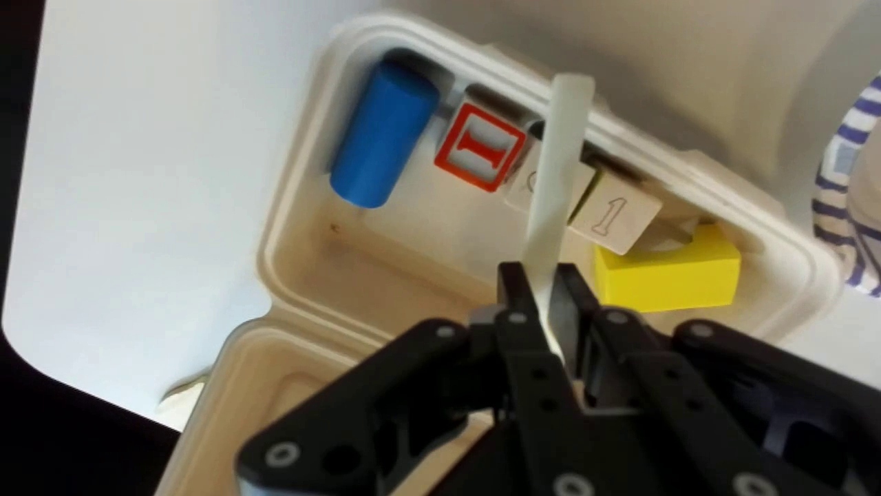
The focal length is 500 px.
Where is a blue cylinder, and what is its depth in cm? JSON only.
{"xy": [396, 107], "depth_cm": 21.1}
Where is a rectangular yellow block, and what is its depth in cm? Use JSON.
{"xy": [650, 281], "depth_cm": 23.9}
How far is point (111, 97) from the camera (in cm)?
25.4
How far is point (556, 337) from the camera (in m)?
0.165
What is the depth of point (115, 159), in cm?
27.3
